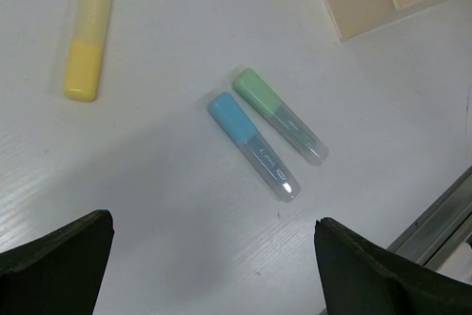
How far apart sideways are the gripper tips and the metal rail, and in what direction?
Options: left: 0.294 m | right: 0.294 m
right: 0.294 m
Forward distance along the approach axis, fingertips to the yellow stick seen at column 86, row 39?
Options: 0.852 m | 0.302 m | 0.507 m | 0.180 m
0.180 m
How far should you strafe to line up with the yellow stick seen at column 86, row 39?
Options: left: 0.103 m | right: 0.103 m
left: 0.103 m
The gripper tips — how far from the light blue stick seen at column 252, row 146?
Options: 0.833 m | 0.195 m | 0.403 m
0.195 m
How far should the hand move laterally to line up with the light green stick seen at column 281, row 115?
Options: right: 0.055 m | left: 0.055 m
right: 0.055 m
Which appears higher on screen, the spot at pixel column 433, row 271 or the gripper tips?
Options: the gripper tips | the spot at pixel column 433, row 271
the gripper tips
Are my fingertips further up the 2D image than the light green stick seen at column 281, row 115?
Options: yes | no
no
